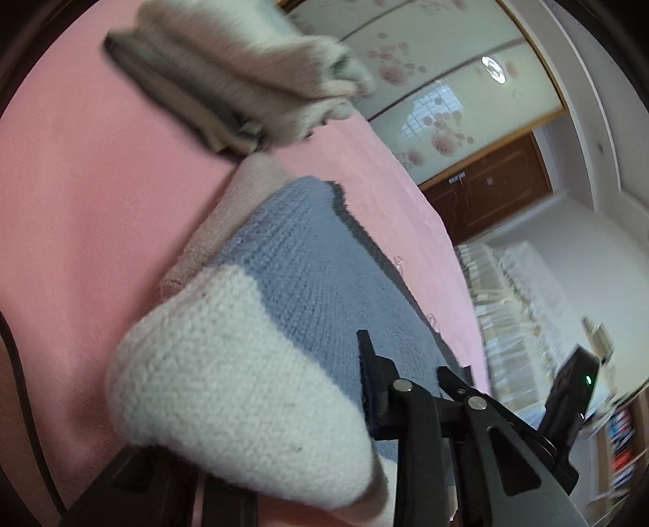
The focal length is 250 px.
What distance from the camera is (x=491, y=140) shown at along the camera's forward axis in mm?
1505

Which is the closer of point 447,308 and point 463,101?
point 447,308

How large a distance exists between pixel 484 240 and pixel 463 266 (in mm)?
1296

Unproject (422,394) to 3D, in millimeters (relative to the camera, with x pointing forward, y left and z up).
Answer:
(72, -34, -40)

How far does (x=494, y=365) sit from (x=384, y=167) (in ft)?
3.649

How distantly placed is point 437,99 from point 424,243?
1.782 meters

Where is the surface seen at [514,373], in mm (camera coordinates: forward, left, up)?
(885, -947, -485)

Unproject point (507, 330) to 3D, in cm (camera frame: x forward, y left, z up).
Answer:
(107.2, -102.0, -30.4)

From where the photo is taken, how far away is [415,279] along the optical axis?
294mm

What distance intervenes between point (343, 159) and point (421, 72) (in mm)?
1894

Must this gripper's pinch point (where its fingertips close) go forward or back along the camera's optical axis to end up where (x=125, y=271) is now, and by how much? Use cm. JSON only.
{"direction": "back", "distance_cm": 6.0}

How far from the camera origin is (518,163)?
1.962 metres

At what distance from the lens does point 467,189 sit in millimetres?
2362

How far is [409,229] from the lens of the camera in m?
0.413

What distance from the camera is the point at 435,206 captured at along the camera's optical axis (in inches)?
102.00

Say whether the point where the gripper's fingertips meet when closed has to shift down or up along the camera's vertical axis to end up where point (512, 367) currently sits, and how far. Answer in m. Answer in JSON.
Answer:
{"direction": "down", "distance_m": 0.427}

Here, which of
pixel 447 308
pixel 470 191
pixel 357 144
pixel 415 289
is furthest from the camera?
pixel 470 191

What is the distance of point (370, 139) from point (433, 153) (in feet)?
4.600

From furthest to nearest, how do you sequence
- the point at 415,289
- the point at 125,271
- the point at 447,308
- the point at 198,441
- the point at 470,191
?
the point at 470,191 > the point at 447,308 > the point at 415,289 > the point at 125,271 > the point at 198,441

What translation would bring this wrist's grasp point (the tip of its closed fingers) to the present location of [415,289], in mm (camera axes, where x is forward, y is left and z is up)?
(144, -109, 19)

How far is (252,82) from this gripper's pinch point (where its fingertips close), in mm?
167

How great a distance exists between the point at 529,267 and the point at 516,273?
0.539 ft

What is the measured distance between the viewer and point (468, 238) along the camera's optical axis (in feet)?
8.904

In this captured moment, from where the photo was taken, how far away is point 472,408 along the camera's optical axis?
6.6cm

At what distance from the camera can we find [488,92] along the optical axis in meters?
1.253

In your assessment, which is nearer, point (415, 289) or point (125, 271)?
point (125, 271)

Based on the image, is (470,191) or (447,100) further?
(470,191)
